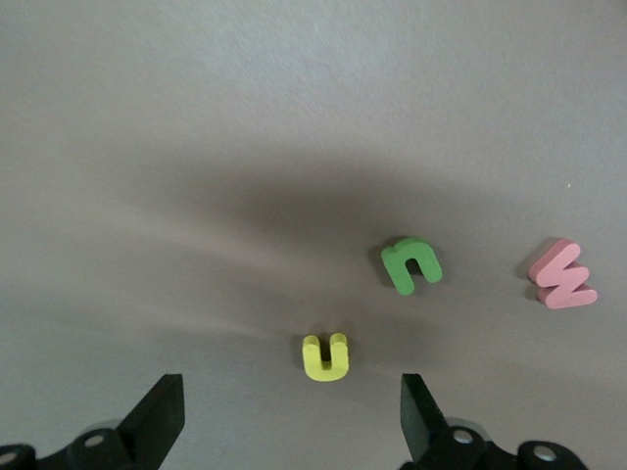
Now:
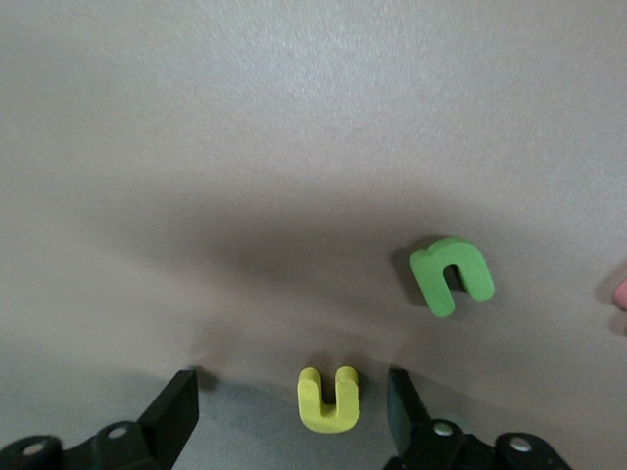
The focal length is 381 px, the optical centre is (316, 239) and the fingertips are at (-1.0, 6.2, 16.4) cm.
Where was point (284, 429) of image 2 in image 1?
[284, 372]
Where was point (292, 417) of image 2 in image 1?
[291, 362]
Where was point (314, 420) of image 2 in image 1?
[316, 373]
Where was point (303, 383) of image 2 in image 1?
[306, 347]
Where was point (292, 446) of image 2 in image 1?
[292, 386]
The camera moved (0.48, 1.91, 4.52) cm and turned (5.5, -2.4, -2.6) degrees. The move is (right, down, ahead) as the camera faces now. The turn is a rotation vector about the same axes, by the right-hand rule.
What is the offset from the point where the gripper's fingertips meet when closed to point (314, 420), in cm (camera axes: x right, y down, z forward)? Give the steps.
In image 1: (316, 373)
Lens distortion: small, but the shift is too small to rely on once the turn is undone
Depth: about 14.4 cm
Right of the camera = (x - centre x) * depth / focal length = (314 - 316) * 14.4 / 381 = -0.1 cm
Down from the camera = (y - centre y) * depth / focal length = (420 - 239) * 14.4 / 381 = 6.8 cm
From the fingertips = (right, down, depth) - fingertips = (-0.1, 6.8, 14.4) - (-1.0, 6.2, 16.4) = (0.9, 0.6, -2.0) cm
Between the fingers? yes
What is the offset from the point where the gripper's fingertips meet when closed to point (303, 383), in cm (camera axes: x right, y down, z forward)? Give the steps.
In image 1: (306, 347)
Lens distortion: small
Without the rotation = (306, 347) rotated by (-5.5, 2.4, 2.6) degrees = (316, 387)
Parallax in x = 316 - 303 = 13 px
Pixels from centre = 316 - 316 = 0 px
Depth = (focal length * move right - pixels from centre * move ahead) / parallax = (381 * 0.48 - 0 * 4.52) / 13 = (182.88 - 0) / 13 = 182.88 / 13 = 14.1 cm
Right of the camera = (x - centre x) * depth / focal length = (303 - 316) * 14.1 / 381 = -0.5 cm
Down from the camera = (y - centre y) * depth / focal length = (383 - 239) * 14.1 / 381 = 5.3 cm
From the fingertips = (right, down, depth) - fingertips = (-0.5, 5.3, 14.1) - (-1.0, 6.2, 16.4) = (0.5, -0.9, -2.3) cm
Between the fingers? maybe
